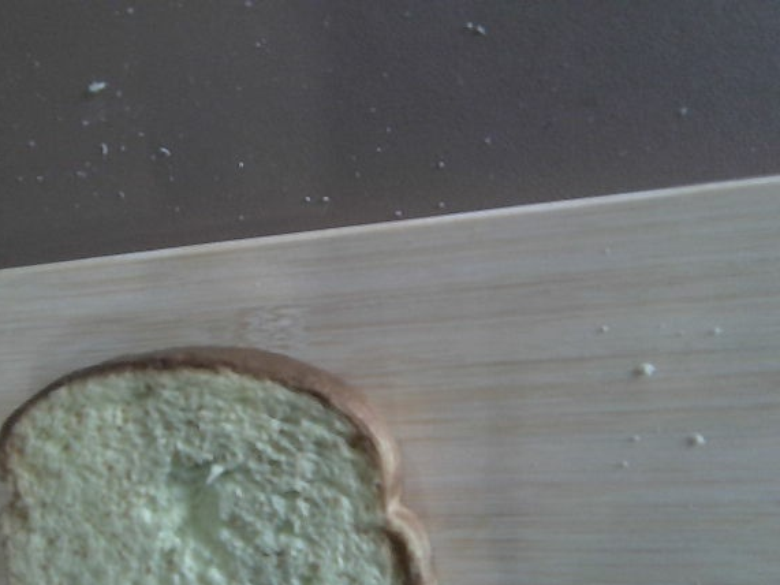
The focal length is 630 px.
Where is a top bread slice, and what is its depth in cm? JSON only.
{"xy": [204, 506], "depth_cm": 15.3}
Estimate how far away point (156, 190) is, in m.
0.179
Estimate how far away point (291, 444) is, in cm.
14.5
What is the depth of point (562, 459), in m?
0.153
